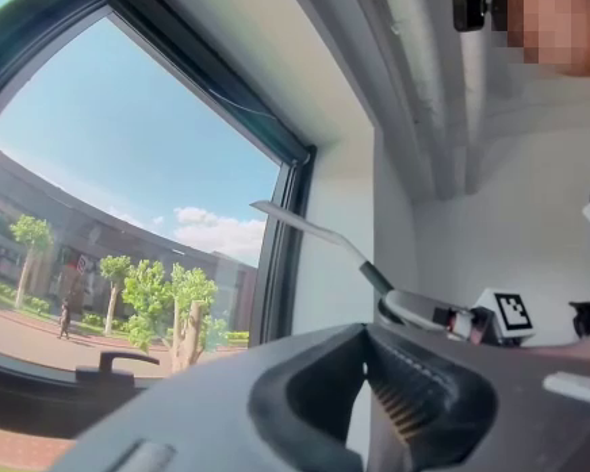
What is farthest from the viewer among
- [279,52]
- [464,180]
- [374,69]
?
[464,180]

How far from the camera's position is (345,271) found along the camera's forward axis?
53.5 centimetres

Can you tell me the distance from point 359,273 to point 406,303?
29.5 centimetres

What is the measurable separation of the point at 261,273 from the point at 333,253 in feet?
0.738

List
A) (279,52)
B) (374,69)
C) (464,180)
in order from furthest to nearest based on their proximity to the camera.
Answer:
(464,180), (374,69), (279,52)

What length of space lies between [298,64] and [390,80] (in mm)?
407

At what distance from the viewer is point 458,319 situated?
0.579 feet

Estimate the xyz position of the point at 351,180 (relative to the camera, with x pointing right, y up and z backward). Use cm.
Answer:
(18.0, 18.4, -63.9)

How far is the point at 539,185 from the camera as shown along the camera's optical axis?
749 millimetres

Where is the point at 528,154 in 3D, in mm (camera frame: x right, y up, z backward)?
(1714, 628, -828)

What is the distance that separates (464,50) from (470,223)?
3.663 ft

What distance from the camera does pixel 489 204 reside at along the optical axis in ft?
3.300

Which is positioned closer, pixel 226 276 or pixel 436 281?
pixel 226 276

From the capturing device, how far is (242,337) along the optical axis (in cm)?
61.4

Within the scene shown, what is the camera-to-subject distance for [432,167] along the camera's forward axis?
1.013m

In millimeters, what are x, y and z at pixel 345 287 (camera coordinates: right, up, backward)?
(129, -137, -519)

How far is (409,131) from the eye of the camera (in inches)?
32.82

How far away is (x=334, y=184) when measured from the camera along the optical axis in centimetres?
67.9

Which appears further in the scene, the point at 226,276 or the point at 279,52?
the point at 226,276

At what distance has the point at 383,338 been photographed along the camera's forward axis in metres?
0.085

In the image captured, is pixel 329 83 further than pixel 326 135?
No

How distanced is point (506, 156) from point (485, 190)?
38.0cm

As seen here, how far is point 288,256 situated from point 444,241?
117.9 centimetres
